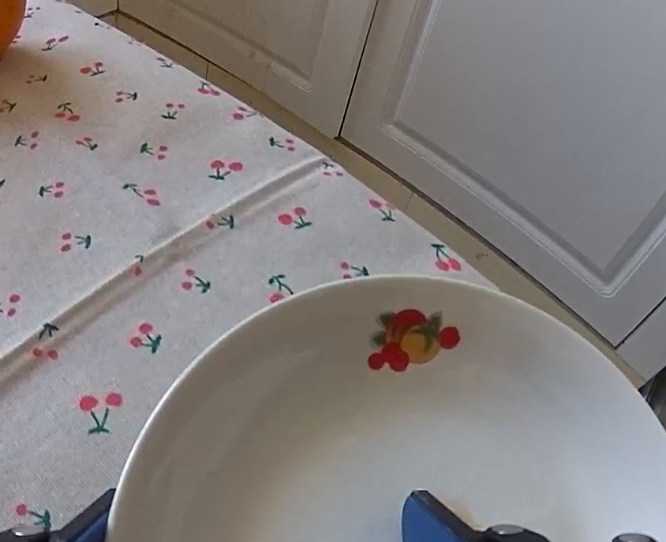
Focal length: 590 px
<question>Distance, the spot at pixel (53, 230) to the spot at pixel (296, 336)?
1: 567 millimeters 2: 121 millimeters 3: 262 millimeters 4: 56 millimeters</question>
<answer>2</answer>
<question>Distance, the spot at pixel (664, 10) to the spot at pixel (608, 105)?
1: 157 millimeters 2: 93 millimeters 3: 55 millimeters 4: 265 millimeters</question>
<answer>1</answer>
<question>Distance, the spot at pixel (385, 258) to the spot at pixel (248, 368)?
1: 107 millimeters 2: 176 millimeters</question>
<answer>1</answer>
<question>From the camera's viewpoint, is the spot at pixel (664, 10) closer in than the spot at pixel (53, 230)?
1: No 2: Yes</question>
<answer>1</answer>
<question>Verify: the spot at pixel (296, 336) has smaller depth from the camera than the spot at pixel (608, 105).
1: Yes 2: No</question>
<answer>1</answer>
